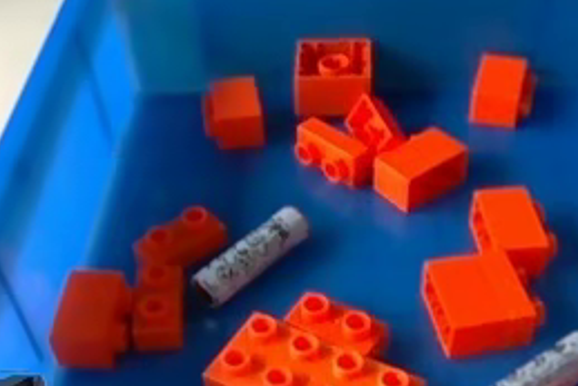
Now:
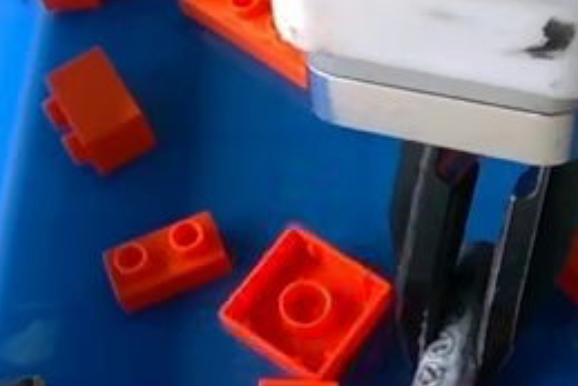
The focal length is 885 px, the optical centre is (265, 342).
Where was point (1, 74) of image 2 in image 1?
out of view
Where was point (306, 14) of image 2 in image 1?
moved
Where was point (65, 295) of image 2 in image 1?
out of view
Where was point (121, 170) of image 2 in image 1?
out of view
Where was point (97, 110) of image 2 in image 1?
out of view
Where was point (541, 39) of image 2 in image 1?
moved
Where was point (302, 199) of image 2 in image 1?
out of view
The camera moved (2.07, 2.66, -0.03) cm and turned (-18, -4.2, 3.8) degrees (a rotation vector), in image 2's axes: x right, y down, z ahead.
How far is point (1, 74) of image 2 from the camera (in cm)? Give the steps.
Same point in image 1: out of view, so can't triangulate
Estimated depth ≈ 24.3 cm
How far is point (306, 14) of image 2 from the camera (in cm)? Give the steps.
Same point in image 1: it moved, so can't triangulate
Estimated depth ≈ 10.7 cm
